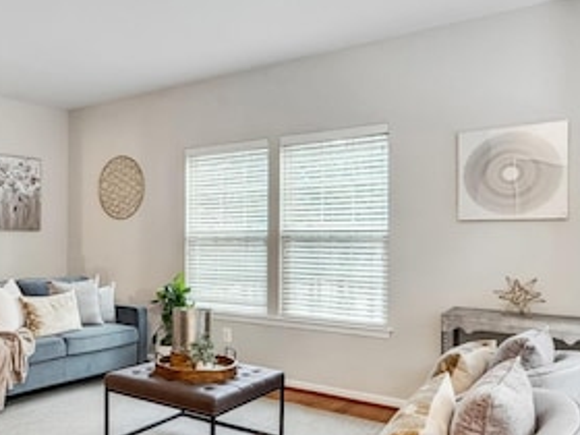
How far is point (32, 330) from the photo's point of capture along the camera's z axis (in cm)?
416

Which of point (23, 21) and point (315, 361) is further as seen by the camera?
point (315, 361)

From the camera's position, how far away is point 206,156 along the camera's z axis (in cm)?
528

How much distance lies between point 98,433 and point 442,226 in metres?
2.65

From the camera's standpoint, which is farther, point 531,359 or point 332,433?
point 332,433

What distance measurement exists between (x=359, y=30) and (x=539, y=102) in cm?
119

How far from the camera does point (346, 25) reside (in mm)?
4184

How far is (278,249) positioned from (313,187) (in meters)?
0.58

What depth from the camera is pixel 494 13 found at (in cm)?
417

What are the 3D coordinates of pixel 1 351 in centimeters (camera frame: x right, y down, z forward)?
(-194, 90, 364)

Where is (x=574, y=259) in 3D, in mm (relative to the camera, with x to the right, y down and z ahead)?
(1614, 263, 3975)

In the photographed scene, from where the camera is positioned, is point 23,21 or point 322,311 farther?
point 322,311

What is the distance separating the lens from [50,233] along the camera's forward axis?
5877mm

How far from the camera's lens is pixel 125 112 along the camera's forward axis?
5734 millimetres

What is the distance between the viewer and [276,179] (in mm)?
4946

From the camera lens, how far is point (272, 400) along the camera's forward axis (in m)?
4.46

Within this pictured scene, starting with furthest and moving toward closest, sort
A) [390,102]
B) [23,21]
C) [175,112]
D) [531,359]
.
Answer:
[175,112] → [390,102] → [23,21] → [531,359]

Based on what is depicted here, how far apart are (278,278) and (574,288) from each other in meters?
1.99

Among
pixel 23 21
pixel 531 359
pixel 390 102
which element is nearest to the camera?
pixel 531 359

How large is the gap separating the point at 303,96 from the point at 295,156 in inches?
18.5

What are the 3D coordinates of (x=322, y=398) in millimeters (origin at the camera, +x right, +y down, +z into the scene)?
(212, 1380, 4601)

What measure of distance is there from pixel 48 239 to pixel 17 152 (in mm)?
972

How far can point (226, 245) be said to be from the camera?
5181mm
